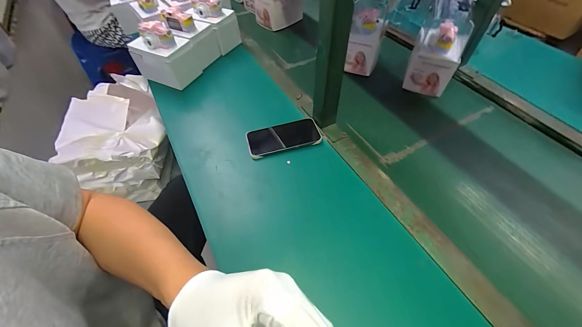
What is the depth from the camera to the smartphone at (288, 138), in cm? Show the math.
Edge pixels: (248, 146), (318, 129)
Actual span parallel to the image plane ≈ 16.1 cm
Span in pixels = √((318 - 248)² + (146 - 129)²) = 72 px
Focal length ≈ 250 px
Depth = focal length × actual span / span in pixels = 250 × 16.1 / 72 = 55.9 cm
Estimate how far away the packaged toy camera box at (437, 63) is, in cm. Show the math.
Edge pixels: (449, 20), (422, 94)
Actual span parallel to the image plane ≈ 19.8 cm
Span in pixels = √((449 - 422)² + (94 - 20)²) = 79 px
Depth = focal length × actual span / span in pixels = 250 × 19.8 / 79 = 62.7 cm
